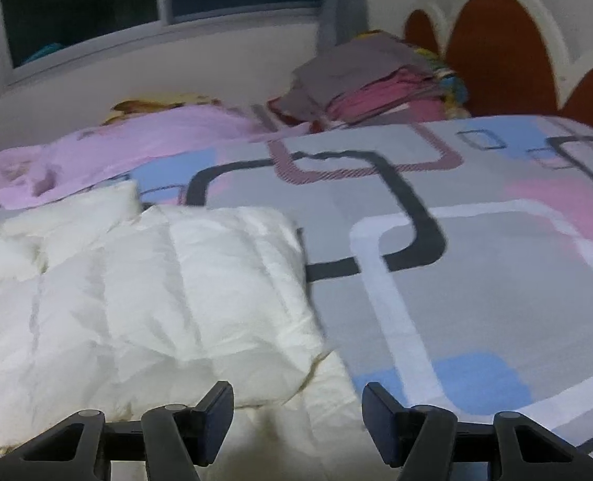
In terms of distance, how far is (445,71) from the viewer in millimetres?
1279

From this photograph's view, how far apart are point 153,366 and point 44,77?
1.917 m

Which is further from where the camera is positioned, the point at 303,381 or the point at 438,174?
the point at 438,174

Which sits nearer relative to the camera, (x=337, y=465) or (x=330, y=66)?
(x=337, y=465)

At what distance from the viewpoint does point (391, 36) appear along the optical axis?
1.522m

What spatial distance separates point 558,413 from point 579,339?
0.256 ft

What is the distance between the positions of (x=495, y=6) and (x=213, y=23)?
121.4cm

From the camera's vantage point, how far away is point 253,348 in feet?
0.783

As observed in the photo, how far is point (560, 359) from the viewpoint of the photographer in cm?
22.8

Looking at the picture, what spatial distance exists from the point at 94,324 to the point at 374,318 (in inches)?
8.18

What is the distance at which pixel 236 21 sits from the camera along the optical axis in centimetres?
163.0

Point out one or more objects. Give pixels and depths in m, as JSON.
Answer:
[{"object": "pink blanket", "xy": [130, 144], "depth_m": 0.715}, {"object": "grey bedspread", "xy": [507, 291], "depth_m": 0.289}, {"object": "cream quilted puffer jacket", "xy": [99, 312], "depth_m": 0.264}]

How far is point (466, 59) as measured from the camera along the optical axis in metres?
1.317

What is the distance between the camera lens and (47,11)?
135.4 centimetres

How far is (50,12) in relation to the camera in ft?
4.468

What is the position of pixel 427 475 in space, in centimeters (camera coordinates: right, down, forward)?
(2.5, 4.3, 6.0)

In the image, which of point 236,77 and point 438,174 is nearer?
point 438,174

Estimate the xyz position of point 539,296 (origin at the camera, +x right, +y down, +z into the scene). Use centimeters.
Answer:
(20.5, 4.1, 28.1)
